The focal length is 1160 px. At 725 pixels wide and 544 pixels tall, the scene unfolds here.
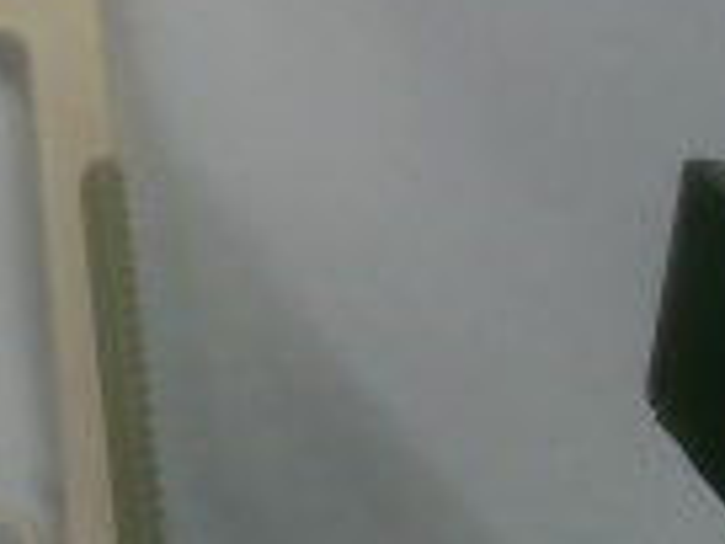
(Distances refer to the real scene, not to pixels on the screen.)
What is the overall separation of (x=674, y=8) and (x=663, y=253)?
3.8cm

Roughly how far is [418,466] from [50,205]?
60 mm

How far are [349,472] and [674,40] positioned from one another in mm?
80

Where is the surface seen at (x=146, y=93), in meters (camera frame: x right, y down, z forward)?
(-0.031, -0.026, 0.163)

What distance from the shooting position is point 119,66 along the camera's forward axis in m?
0.163

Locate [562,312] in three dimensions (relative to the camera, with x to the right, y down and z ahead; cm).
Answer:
(2.6, 0.5, 16.9)

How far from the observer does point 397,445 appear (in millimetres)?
161

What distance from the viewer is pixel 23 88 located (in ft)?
0.526

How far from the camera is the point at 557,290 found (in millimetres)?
169

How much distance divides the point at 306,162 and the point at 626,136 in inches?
1.83

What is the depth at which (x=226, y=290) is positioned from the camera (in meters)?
0.160

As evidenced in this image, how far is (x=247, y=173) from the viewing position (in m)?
0.164

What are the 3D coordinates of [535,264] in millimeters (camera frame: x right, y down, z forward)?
(23, -2, 169)

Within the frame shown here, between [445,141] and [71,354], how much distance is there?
0.061 metres

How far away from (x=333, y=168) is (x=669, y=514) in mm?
63

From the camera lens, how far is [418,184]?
0.553ft

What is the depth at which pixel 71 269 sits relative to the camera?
0.155m

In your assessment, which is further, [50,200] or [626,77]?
[626,77]

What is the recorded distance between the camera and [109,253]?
15.3cm
